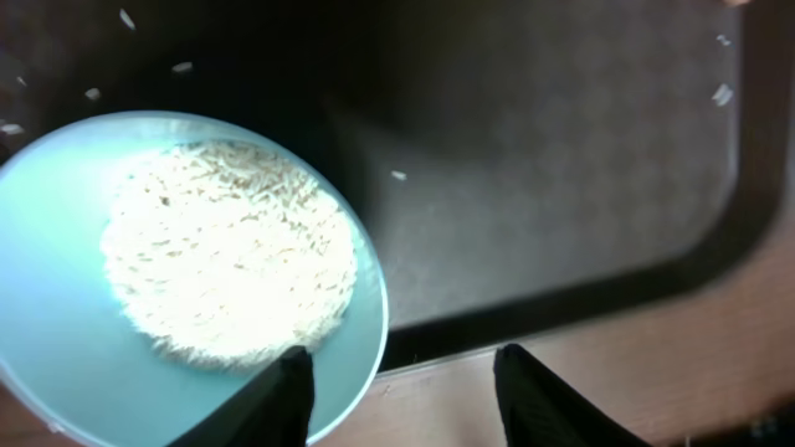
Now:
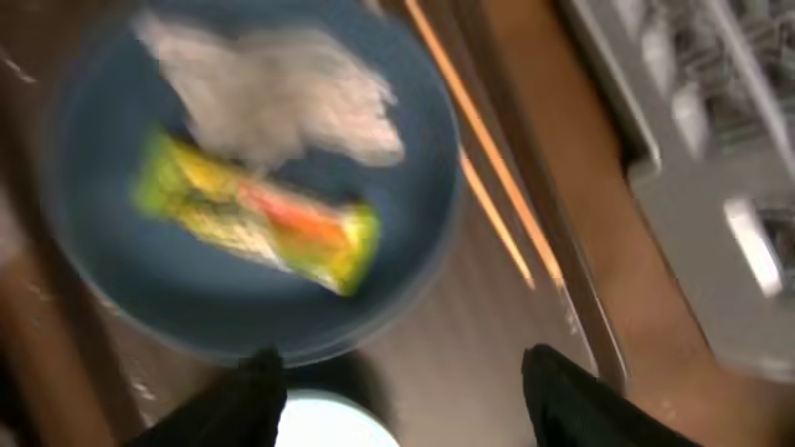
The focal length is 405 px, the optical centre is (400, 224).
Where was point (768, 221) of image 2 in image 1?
out of view
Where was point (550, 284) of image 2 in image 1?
[720, 5]
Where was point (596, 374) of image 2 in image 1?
[733, 186]
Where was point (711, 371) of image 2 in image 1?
out of view
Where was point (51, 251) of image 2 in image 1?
out of view
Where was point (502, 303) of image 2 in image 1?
[618, 24]
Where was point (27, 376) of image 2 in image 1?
out of view
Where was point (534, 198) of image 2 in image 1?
out of view
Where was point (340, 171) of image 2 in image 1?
out of view
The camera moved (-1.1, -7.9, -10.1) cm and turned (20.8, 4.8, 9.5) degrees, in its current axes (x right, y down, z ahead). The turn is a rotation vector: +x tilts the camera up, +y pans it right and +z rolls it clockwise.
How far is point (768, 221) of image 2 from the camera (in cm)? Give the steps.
Match in image 1: out of view, so can't triangulate
Depth ≈ 22.7 cm
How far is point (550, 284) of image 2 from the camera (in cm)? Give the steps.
Match in image 1: (720, 5)
Lens distortion: small
Without the rotation = (720, 5) rotated by (-20.8, -4.8, -9.5) degrees = (611, 139)
Disparity in y = 139 − 284 = -145 px
Pixels from centre = 139 − 224 = -85 px
Depth = (focal length × move down − pixels from centre × move ahead) ÷ disparity = (405 × (-7.9) − (-85) × (-10.1)) ÷ (-145) = (-3199.5 − 858.5) ÷ (-145) = -4058 ÷ (-145) = 28.0 cm
